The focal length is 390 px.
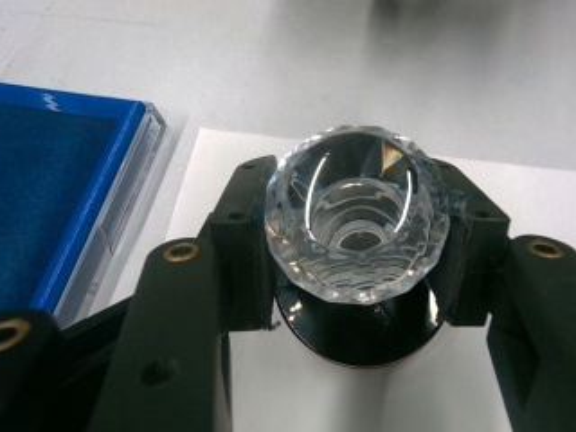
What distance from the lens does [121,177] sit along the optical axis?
14.4cm

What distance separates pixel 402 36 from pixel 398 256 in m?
0.12

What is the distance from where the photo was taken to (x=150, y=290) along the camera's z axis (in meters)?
0.07

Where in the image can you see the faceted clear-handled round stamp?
[351,220]

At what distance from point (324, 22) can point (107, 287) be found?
0.461 feet

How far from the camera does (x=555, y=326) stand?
0.06 m

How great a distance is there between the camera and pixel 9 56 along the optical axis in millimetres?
195

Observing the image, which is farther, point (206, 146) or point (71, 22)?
point (71, 22)

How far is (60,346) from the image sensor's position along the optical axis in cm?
6.5

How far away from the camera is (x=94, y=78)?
0.595 ft

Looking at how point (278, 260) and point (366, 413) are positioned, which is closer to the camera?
point (278, 260)

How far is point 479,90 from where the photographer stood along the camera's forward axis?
0.486 ft

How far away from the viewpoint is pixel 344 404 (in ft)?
0.38

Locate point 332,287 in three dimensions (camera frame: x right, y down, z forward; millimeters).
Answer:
(9, 15, 82)

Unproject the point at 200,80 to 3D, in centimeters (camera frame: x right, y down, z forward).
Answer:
(-3.7, -5.8, 17.2)

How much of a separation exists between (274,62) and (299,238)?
109 mm

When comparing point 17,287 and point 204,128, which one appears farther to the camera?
point 204,128

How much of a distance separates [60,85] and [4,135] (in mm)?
39
